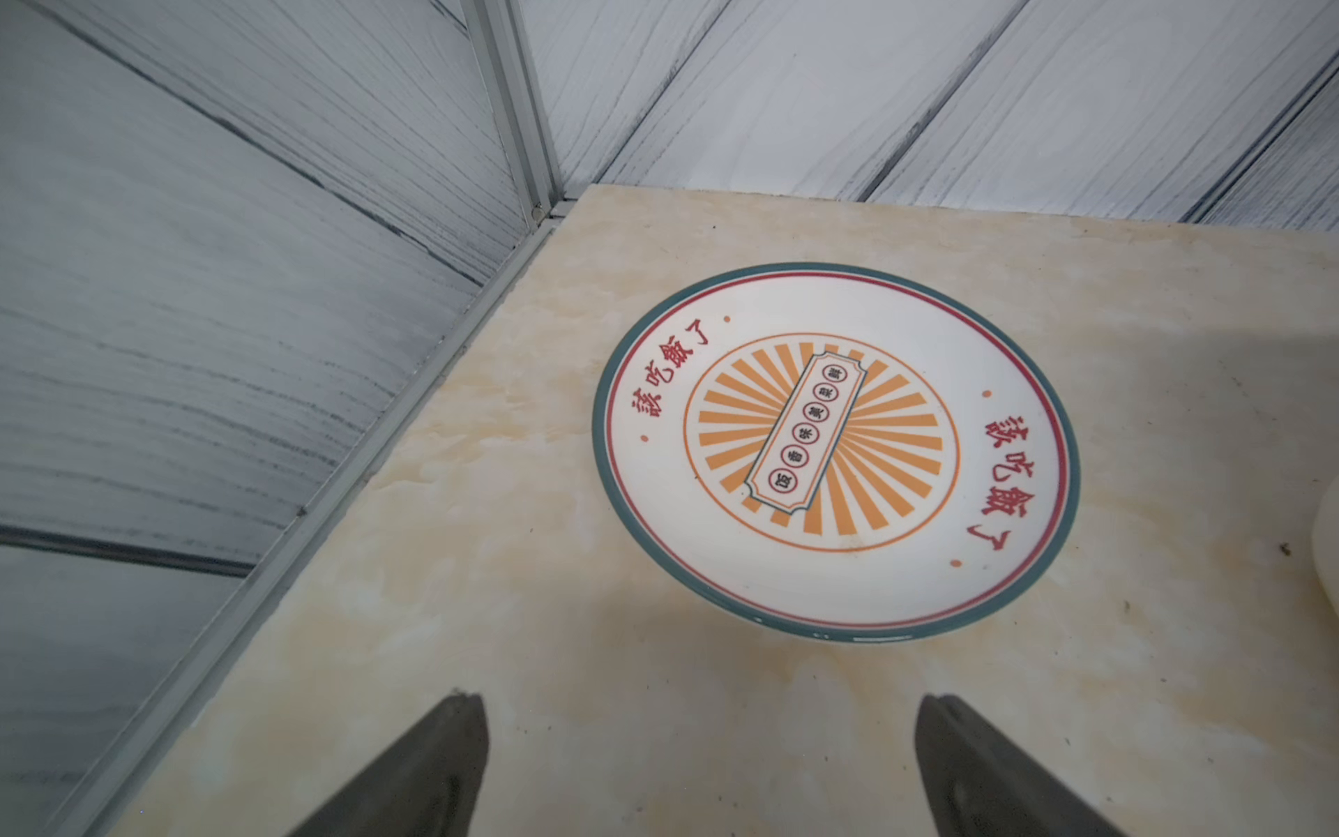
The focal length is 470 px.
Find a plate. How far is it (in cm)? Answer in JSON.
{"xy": [839, 455], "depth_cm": 19.8}
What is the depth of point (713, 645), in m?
0.160
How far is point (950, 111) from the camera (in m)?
0.310
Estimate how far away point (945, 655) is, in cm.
15.7
